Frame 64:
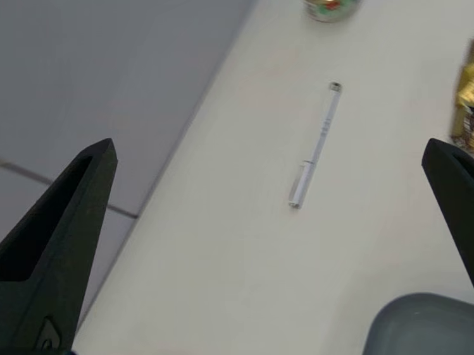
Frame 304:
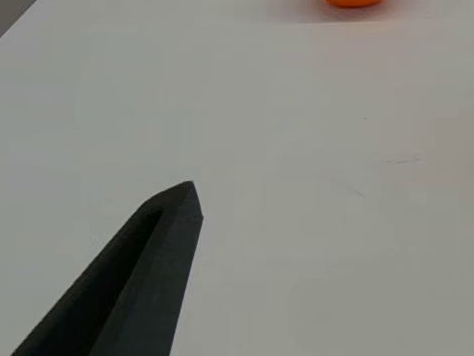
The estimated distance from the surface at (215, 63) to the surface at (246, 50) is 2.4 centimetres.
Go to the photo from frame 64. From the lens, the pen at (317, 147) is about 41.4 centimetres away.
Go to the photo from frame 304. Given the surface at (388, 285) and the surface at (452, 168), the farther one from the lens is the surface at (452, 168).
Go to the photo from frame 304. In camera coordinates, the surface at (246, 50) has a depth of 44.0 centimetres.
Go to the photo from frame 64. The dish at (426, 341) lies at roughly 31.5 centimetres from the camera.
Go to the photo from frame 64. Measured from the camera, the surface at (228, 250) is 41.7 centimetres away.
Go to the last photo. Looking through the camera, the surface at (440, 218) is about 27.5 centimetres away.
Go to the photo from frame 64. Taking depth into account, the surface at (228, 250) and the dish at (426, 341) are 19.4 centimetres apart.
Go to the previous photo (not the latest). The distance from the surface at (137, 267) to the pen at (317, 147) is 23.4 centimetres.
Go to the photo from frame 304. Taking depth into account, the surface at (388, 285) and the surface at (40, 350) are 18.4 centimetres apart.
